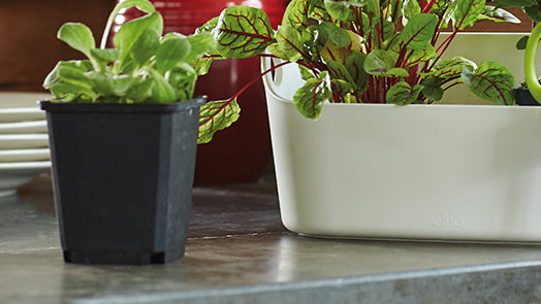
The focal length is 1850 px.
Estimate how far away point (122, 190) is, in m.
1.485
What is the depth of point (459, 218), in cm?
156.5
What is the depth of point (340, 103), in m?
1.583
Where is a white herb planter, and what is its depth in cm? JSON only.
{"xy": [478, 167], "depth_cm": 156.1}
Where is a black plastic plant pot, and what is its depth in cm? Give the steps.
Location: (123, 179)
Edge pixels: (123, 103), (123, 262)
Span in pixels = 262 - 103 = 159 px
Actual span ≈ 12.8 cm
Depth = focal length * actual span / span in pixels = 1850 * 12.8 / 159 = 148.9 cm
